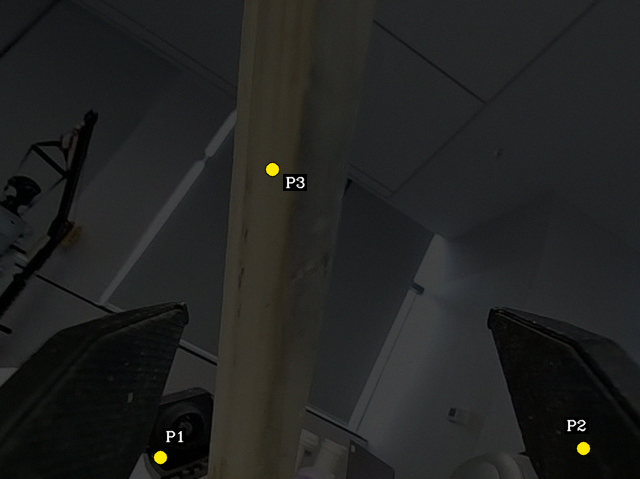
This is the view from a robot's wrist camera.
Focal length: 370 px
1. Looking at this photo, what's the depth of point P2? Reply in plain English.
The depth is 5.5 cm.
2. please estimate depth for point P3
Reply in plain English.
I'd estimate 8.5 cm.
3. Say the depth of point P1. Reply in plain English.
Point P1 sits about 19.6 cm away.
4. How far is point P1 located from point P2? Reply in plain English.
They're about 20.8 cm apart.
